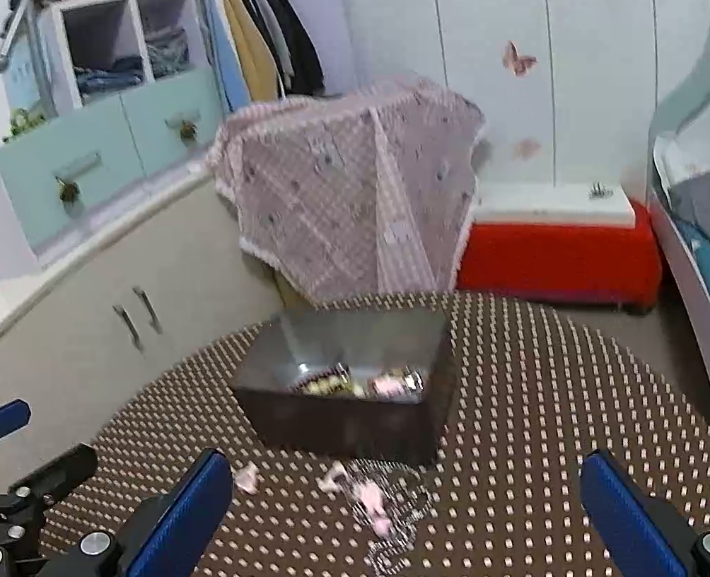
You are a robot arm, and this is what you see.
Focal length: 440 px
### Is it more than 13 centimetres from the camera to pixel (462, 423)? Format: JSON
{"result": true}

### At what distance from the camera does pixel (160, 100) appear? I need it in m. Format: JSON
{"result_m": 1.021}

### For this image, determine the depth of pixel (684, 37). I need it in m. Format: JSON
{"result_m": 1.021}

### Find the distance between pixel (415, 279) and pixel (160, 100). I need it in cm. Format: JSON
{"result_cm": 83.2}

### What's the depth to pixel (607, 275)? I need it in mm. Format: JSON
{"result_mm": 1289}

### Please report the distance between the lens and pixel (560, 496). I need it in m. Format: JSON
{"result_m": 0.226}

